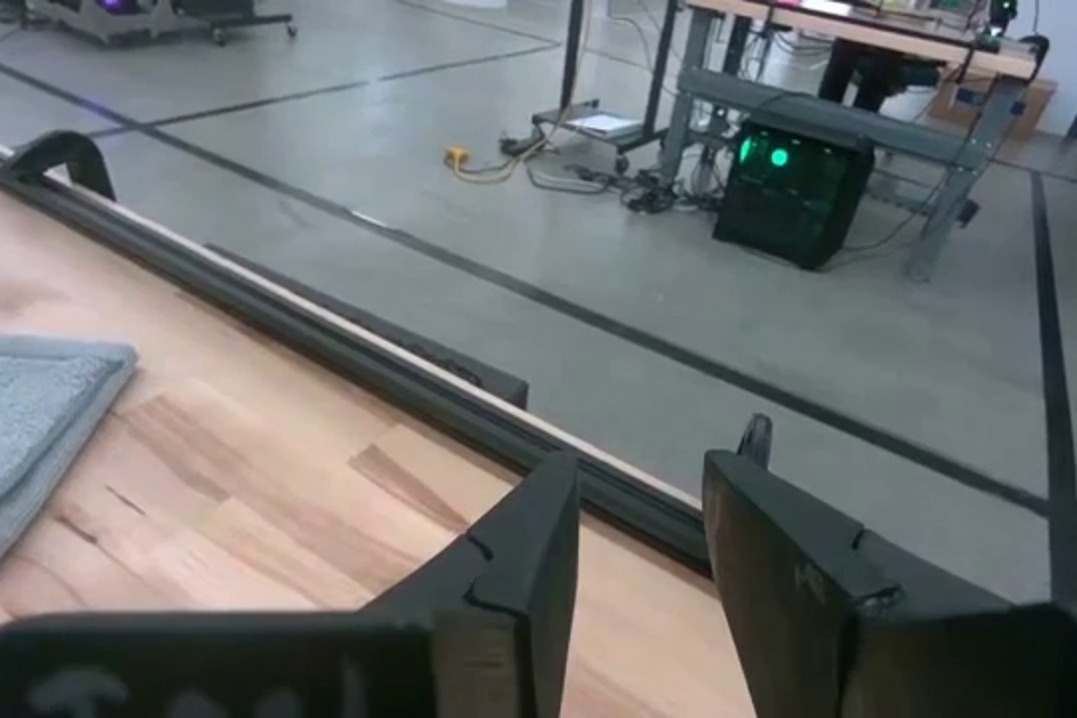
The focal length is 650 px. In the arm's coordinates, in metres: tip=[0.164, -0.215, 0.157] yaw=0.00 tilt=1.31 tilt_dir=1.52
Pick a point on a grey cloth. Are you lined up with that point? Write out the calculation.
Grey cloth: pixel (28, 387)
Spot straight below the gripper: below the image
Gap right in the image ≈ -0.263 m
Gap up in the image ≈ 0.176 m
Image right, in the arm's axes = (cos(yaw), sin(yaw)) = (cos(0.00), sin(0.00)) = (1.000, 0.000)
Image up, in the arm's axes = (-sin(yaw), cos(yaw)) = (0.000, 1.000)
Move = gap right × image right + gap up × image up = -0.263 × (1.000, 0.000) + 0.176 × (0.000, 1.000) = (-0.263, 0.176) m
Goal = tip + move = (0.164, -0.215) + (-0.263, 0.176) = (-0.099, -0.039) m
Length of the move = √((-0.263)² + 0.176²) = 0.316 m
Lined up (within 0.02 m)? 0.316 ≥ 0.02, so no
